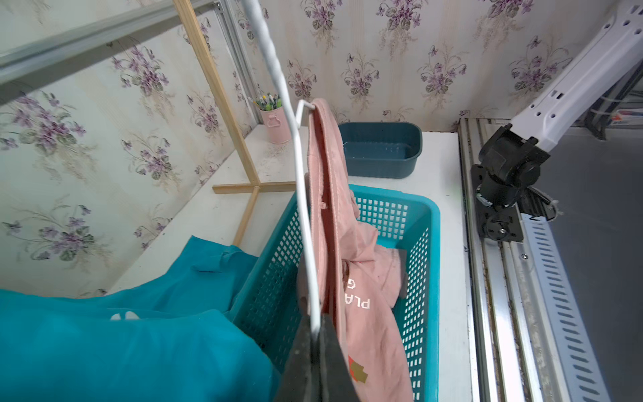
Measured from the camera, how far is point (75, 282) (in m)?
0.474

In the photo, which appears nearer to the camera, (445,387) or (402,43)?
(445,387)

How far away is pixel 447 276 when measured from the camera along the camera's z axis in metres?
0.406

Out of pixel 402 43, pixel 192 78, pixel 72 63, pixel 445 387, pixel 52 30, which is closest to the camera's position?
pixel 445 387

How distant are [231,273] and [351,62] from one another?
65.7 centimetres

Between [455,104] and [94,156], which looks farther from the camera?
[455,104]

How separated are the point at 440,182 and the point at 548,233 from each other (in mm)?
211

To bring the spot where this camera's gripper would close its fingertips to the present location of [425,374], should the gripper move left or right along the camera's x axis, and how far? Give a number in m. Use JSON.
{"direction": "right", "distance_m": 0.115}

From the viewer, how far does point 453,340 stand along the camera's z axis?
1.130ft

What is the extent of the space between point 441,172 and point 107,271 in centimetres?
83.4

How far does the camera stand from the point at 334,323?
0.100m

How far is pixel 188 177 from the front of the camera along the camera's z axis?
69.3 centimetres

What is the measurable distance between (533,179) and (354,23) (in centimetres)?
56.5

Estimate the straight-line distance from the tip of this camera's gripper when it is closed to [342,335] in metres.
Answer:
0.012

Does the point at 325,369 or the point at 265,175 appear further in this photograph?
the point at 265,175

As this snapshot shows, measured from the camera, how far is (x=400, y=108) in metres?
0.746

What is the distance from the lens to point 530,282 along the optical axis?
1.227 ft

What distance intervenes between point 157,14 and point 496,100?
91.3 cm

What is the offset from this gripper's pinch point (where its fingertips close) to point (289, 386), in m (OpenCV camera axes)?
(-0.008, -0.003, -0.035)

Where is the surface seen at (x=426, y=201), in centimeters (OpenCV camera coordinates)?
(18.4, 0.6, 38.2)

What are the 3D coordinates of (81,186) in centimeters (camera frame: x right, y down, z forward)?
(-49.2, -2.4, 47.0)

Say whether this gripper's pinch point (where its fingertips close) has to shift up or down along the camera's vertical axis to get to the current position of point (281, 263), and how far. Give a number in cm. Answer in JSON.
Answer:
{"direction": "down", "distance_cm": 5.7}

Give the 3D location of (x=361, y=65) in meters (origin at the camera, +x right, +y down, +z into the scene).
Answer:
(0.136, -0.386, 0.701)

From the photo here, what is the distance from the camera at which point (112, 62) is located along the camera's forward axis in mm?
494

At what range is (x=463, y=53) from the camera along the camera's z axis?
1.961ft

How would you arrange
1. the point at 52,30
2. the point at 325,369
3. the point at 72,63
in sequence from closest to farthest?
the point at 325,369
the point at 52,30
the point at 72,63

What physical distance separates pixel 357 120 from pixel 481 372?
0.717 metres
